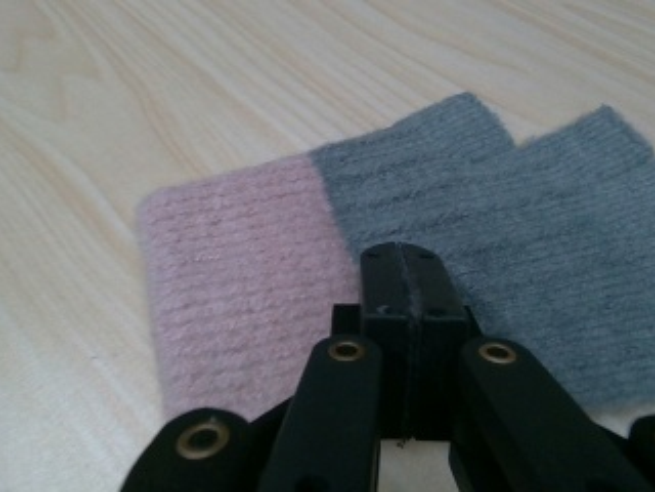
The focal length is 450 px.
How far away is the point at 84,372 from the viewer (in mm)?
128

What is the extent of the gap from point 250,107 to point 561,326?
0.129 meters

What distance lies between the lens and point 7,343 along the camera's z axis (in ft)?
0.442

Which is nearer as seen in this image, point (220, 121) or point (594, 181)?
point (594, 181)

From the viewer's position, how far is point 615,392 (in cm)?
10.4

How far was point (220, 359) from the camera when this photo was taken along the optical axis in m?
0.106

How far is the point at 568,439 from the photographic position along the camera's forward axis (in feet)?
0.169

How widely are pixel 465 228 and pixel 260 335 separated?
6.6 centimetres

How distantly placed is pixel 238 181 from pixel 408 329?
9.6 centimetres

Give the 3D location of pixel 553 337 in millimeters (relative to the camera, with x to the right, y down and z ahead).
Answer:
(56, 23, 107)

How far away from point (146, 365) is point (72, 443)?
0.084 feet

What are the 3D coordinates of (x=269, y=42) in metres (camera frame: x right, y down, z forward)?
(-0.024, -0.085, 0.186)

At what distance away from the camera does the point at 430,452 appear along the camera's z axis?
10.2cm

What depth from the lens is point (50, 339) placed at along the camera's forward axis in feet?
0.439

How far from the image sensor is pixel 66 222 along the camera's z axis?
15.3cm

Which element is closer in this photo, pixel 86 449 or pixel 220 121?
pixel 86 449

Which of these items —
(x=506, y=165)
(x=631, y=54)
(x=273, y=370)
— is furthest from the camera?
(x=631, y=54)

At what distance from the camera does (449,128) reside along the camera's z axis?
0.495 feet

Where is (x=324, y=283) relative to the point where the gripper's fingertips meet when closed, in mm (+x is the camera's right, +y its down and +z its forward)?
(-16, 2, 7)

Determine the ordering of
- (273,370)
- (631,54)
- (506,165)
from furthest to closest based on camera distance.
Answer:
(631,54) → (506,165) → (273,370)

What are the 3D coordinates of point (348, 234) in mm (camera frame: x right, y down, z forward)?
(7, -3, 136)

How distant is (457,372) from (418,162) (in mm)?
86

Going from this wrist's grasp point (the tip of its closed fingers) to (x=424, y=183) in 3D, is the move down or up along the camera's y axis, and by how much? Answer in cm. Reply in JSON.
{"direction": "up", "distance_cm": 2.8}

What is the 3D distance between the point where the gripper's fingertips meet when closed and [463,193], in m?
0.044

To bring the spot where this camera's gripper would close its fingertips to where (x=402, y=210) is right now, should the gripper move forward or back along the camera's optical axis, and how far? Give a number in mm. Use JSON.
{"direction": "forward", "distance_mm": 24}

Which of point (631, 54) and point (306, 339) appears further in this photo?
point (631, 54)
